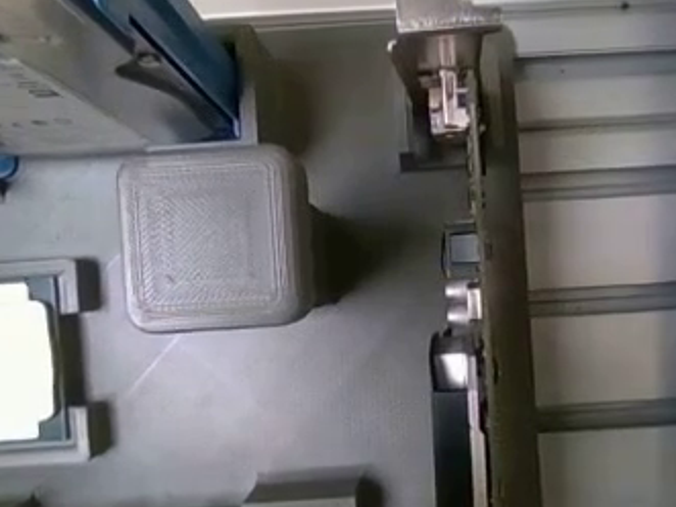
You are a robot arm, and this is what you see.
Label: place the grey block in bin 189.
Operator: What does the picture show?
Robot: A top-down view of a grey block on a grey surface, surrounded by electronic parts in holders.
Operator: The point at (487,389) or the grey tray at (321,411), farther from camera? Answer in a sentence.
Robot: It's the grey tray.
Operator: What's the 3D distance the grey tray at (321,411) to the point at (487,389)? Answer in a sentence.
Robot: The distance is about 86 mm.
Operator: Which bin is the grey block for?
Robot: Bin 189.
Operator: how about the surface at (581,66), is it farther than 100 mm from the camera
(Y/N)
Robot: Y
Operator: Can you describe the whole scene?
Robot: A grey block with rounded corners sits on a grey surface. To its left is a bright, square chip-like part in a grey holder, with a metal and blue object above it. On the right, a circuit board stands on edge beside a row of pale slots.
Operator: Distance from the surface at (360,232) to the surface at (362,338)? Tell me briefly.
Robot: Looks like 35 mm.
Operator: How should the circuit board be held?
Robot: Gently, by its edges.
